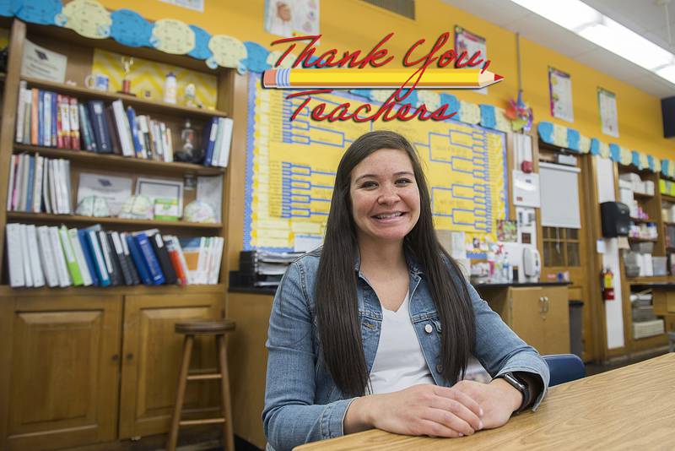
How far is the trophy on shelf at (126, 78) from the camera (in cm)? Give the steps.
Endpoints: (127, 57), (126, 94)
True span ≈ 25.7 cm
Span in the image = √((127 - 126)² + (94 - 57)²) = 37 px
Focal length ≈ 460 px
Depth = focal length × true span / span in the image = 460 × 25.7 / 37 = 319.5 cm
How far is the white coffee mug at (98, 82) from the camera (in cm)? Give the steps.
Endpoints: (84, 82), (109, 82)
True span ≈ 15.6 cm
Span in the image = 109 - 84 = 25 px
Depth = focal length × true span / span in the image = 460 × 15.6 / 25 = 287.0 cm
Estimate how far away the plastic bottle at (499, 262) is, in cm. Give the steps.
Endpoints: (501, 243), (499, 281)
True span ≈ 36.0 cm
Span in the image = √((501 - 499)² + (281 - 243)²) = 38 px
Depth = focal length × true span / span in the image = 460 × 36.0 / 38 = 435.8 cm
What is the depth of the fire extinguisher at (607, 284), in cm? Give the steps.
Endpoints: (606, 268), (608, 300)
True span ≈ 38.8 cm
Span in the image = √((608 - 606)² + (300 - 268)²) = 32 px
Depth = focal length × true span / span in the image = 460 × 38.8 / 32 = 557.8 cm
